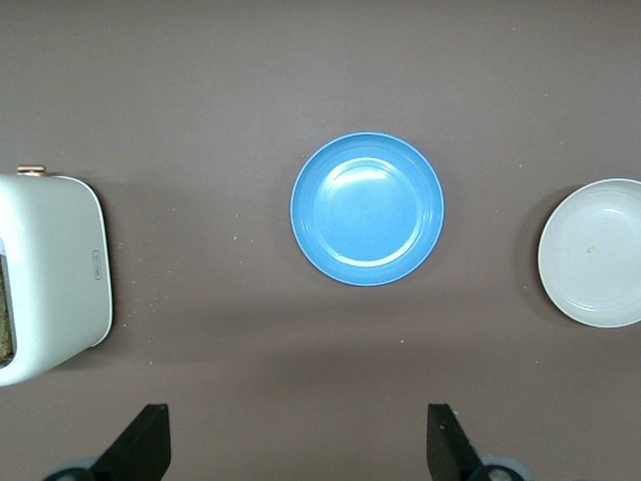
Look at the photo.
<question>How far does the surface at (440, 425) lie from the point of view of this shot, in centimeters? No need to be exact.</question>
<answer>The surface at (440, 425) sits about 13 centimeters away.</answer>
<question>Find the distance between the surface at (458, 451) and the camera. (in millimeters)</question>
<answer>I'd say 116 millimeters.</answer>
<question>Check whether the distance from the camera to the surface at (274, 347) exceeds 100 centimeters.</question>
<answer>no</answer>
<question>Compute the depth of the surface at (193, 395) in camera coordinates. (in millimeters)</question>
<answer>It's roughly 619 millimeters from the lens.</answer>
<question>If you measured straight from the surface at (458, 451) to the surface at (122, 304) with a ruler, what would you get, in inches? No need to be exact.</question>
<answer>My estimate is 23 inches.</answer>
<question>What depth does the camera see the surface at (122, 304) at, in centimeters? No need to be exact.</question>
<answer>The surface at (122, 304) sits about 61 centimeters away.</answer>
